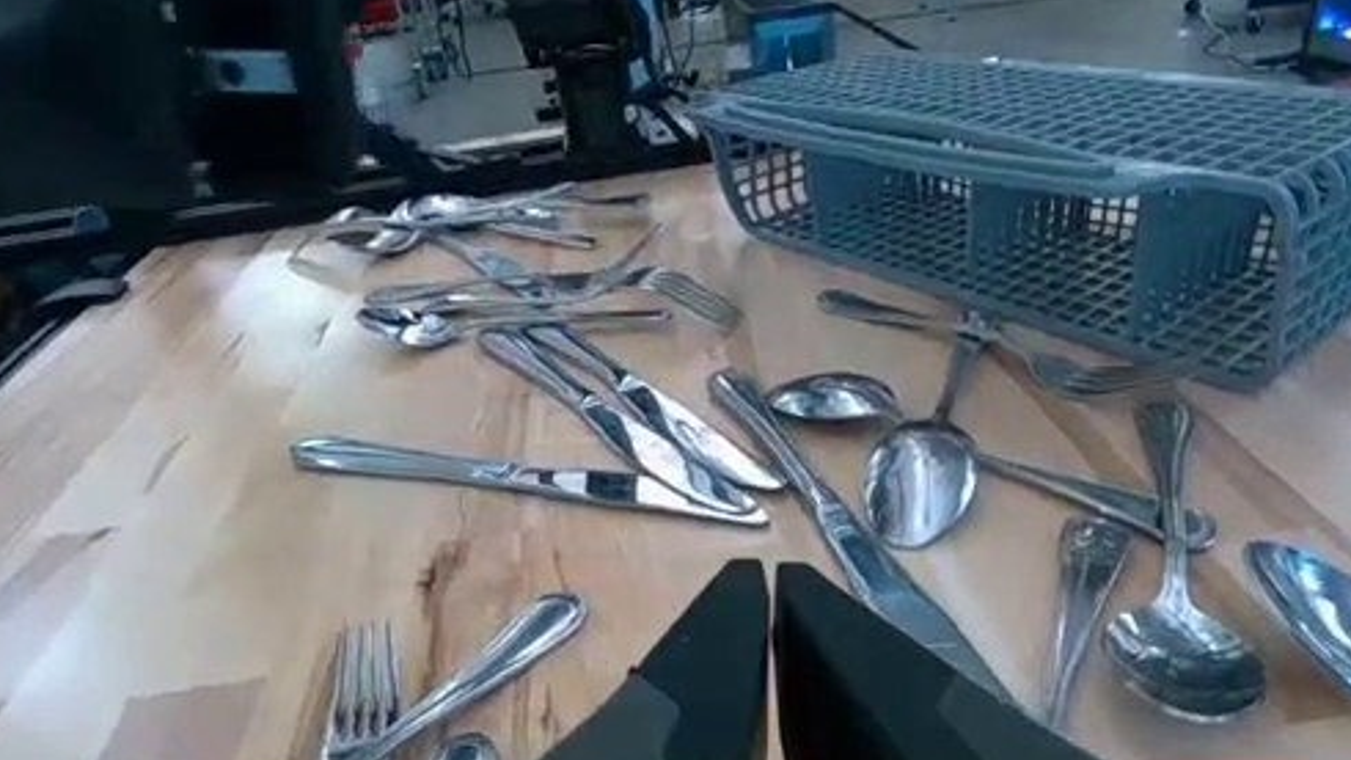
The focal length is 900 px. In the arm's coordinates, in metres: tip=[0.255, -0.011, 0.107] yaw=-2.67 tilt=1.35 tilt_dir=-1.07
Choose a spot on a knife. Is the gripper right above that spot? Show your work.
Knife: at (846, 552)
Where the gripper would land: below the picture
Gap right in the picture ≈ 0.024 m
Gap up in the picture ≈ 0.151 m
Picture right, in the arm's axes = (cos(yaw), sin(yaw)) = (cos(-2.67), sin(-2.67)) = (-0.891, -0.454)
Picture up, in the arm's axes = (-sin(yaw), cos(yaw)) = (0.454, -0.891)
Move = gap right * picture right + gap up * picture up = 0.024 * (-0.891, -0.454) + 0.151 * (0.454, -0.891) = (0.047, -0.145) m
New position = tip + move = (0.255, -0.011) + (0.047, -0.145) = (0.302, -0.156) m
Distance to move = sqrt(0.047^2 + (-0.145)^2) = 0.152 m
Lined up (within 0.02 m)? 0.152 >= 0.02, so no
